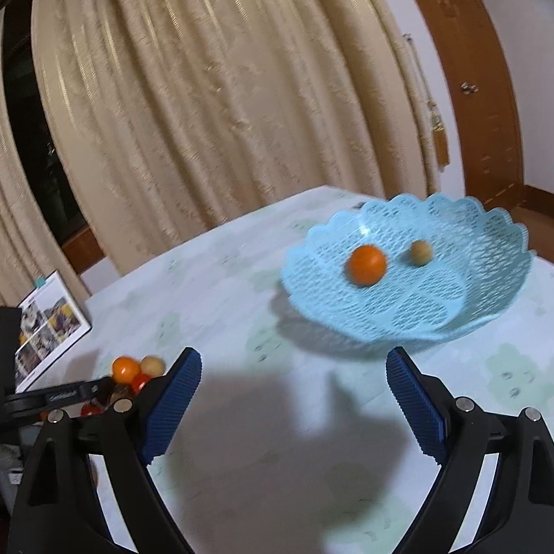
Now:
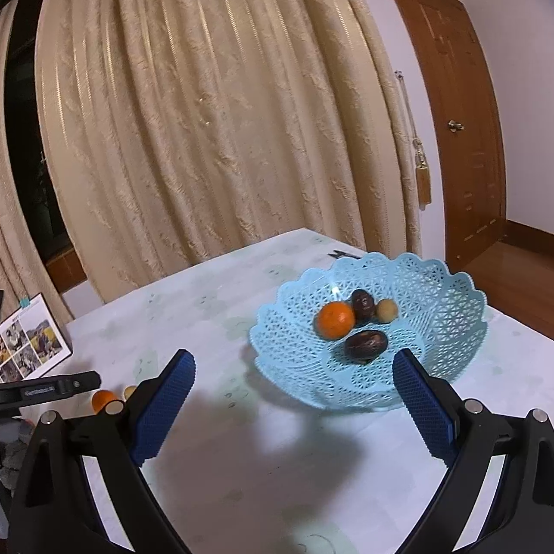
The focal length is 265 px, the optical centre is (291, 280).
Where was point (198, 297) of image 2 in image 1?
[220, 257]
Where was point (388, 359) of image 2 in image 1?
[428, 300]
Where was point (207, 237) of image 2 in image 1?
[226, 203]
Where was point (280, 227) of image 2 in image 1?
[300, 188]
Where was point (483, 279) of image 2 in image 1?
hidden
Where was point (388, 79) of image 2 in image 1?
[398, 40]
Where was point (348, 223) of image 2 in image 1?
[368, 184]
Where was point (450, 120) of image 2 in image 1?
[463, 82]
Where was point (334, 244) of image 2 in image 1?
[358, 198]
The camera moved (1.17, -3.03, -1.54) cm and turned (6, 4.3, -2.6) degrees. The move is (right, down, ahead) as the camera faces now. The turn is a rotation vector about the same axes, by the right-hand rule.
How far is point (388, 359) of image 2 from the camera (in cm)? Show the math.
In image 1: (428, 300)
Lens distortion: too large to triangulate
Estimated depth ≈ 22.7 cm
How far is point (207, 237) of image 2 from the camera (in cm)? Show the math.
In image 1: (226, 203)
Lens distortion: small
Without the rotation = (226, 203) rotated by (-6, -4.3, 2.6) degrees = (209, 228)
Disparity in y = 228 − 237 = -9 px, too small to triangulate
Estimated depth ≈ 79.9 cm
